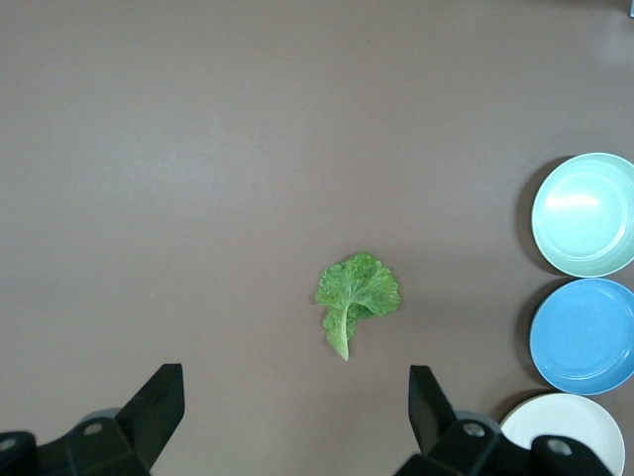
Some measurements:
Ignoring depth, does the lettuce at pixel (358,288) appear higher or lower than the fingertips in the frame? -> higher
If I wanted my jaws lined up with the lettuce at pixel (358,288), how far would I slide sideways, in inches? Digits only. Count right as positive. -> +2.7
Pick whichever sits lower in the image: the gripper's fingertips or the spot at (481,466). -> the spot at (481,466)
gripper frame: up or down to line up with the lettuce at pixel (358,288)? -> down
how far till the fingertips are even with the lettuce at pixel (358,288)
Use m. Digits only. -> 0.441
